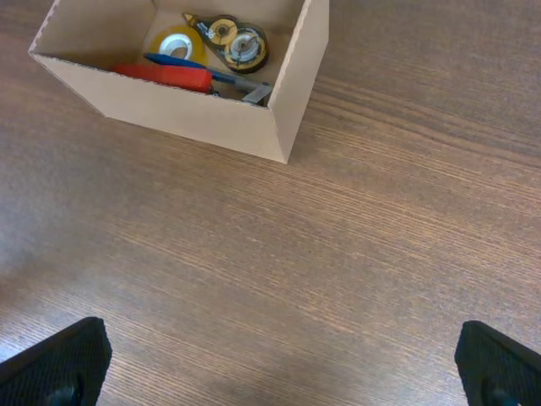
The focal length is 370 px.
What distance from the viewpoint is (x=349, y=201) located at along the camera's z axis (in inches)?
12.37

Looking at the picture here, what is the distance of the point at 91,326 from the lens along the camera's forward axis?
9.0 centimetres

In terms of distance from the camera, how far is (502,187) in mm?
297

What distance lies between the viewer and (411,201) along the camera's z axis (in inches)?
12.05

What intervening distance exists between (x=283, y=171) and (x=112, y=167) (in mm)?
166

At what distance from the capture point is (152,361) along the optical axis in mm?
308

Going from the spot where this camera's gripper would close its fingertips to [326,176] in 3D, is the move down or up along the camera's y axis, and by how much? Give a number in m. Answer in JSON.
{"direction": "up", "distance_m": 0.058}

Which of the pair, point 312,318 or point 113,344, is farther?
point 113,344

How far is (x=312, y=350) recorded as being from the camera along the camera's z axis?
0.291 metres

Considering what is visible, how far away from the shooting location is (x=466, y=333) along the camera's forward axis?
90mm

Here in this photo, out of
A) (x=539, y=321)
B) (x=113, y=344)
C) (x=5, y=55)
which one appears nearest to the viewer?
(x=539, y=321)

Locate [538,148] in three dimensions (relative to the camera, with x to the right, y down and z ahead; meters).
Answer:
(0.228, -0.047, 0.300)

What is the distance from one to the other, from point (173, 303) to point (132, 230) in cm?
7.8

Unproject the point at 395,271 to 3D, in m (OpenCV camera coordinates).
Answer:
(0.102, 0.056, 0.295)

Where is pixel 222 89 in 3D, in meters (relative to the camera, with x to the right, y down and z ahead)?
(-0.046, -0.110, 0.357)

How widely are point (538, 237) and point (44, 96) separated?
19.08 inches

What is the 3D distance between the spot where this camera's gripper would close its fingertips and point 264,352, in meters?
0.219

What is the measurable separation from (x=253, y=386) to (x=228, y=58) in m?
0.295

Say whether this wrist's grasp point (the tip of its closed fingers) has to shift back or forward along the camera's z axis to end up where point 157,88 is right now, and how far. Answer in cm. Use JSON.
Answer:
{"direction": "forward", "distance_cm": 16.3}

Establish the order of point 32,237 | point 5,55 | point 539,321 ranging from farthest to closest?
1. point 5,55
2. point 32,237
3. point 539,321

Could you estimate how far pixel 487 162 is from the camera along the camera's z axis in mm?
304

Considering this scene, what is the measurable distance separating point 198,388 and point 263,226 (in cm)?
14.2

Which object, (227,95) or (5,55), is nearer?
(227,95)

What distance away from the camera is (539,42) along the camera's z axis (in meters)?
0.322

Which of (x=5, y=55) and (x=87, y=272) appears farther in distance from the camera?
(x=5, y=55)

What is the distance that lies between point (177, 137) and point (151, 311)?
161 millimetres

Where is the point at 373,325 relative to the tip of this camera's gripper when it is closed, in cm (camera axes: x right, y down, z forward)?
(7.9, 6.3, 19.3)
